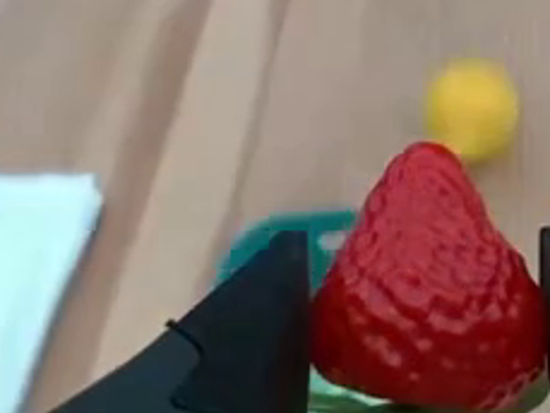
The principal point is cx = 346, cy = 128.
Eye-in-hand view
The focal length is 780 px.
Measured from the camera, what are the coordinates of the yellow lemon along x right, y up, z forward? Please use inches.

[2.1, 0.5, 13.2]

